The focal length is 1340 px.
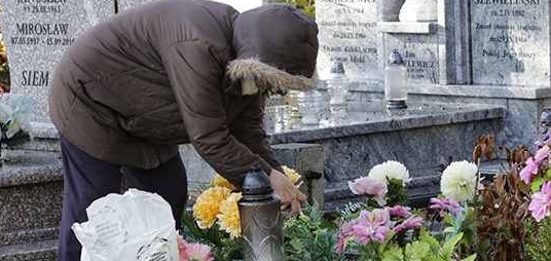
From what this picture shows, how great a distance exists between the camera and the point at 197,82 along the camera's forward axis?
15.5 feet

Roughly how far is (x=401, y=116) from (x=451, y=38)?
1472 millimetres

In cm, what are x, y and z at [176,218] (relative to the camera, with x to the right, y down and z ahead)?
(-40, 36, 542)

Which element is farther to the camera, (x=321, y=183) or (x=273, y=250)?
(x=321, y=183)

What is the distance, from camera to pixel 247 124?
16.9ft

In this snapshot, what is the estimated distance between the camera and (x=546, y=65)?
30.9 feet

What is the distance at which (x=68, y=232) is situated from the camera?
17.1ft

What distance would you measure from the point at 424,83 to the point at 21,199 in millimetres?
4687

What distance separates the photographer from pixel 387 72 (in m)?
9.29

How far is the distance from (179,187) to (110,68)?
2.00 ft

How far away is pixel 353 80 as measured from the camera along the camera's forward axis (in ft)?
35.3

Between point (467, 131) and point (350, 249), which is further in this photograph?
point (467, 131)

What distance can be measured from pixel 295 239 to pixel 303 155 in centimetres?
177

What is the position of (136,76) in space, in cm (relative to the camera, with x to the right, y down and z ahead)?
(-52, -20, 504)

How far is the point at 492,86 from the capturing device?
378 inches

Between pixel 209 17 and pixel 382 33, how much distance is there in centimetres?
566

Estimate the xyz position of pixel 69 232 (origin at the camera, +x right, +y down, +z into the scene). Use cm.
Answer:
(-80, 40, 520)

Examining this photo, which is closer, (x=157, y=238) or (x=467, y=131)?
(x=157, y=238)

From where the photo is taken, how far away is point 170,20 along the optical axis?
4.95 meters

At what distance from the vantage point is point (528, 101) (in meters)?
9.34

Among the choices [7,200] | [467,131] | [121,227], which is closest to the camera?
[121,227]

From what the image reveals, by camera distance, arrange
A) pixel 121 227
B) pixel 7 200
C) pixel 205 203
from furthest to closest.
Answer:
1. pixel 7 200
2. pixel 205 203
3. pixel 121 227

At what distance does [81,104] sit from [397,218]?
1.28 metres
